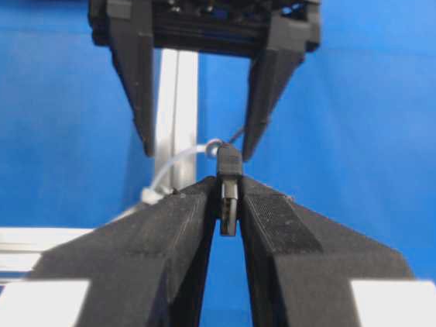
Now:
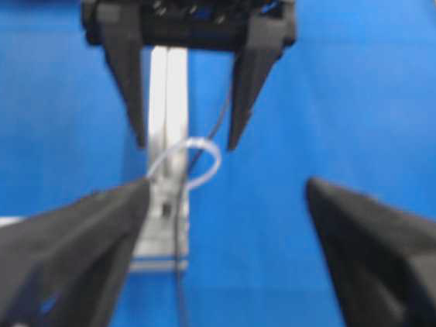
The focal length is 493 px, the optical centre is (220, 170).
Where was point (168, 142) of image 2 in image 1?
[176, 149]
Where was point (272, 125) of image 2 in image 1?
[287, 137]
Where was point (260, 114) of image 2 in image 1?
[275, 124]
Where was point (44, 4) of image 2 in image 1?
[49, 3]
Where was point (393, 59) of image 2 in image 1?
[415, 71]
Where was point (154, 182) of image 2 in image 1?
[160, 191]
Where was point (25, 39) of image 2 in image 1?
[27, 38]
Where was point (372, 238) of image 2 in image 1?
on the gripper
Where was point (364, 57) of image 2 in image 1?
[384, 68]
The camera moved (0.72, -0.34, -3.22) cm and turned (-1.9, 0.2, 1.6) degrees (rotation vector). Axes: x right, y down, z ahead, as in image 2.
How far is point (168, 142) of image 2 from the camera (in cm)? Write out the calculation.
In image 1: (176, 149)
Lens distortion: small
Corrected for the turn = (176, 149) rotated by (1.9, -0.2, -1.6) degrees = (173, 134)
Parallax in y = 134 - 142 = -8 px, too small to triangulate
Estimated depth ≈ 39.3 cm
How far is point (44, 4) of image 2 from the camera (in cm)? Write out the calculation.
In image 1: (49, 3)
Lens distortion: small
Corrected for the turn = (49, 3) rotated by (1.9, -0.2, -1.6) degrees = (40, -11)
Parallax in y = -11 - 4 = -15 px
Pixels from centre = -11 - 170 = -181 px
Depth = (focal length · move down - pixels from centre · move ahead) / parallax = (493 · (-0.34) - (-181) · (-3.22)) / (-15) = (-167.62 - 582.82) / (-15) = -750.44 / (-15) = 50.0 cm
